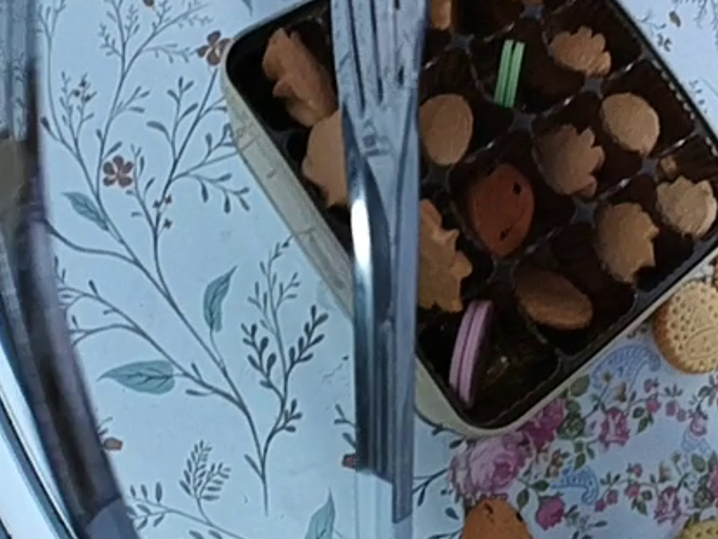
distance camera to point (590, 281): 230 millimetres
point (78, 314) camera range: 239 millimetres
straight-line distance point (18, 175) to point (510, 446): 260 millimetres
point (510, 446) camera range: 246 millimetres
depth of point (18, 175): 248 millimetres
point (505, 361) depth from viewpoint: 223 millimetres
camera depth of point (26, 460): 223 millimetres
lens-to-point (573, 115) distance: 240 millimetres
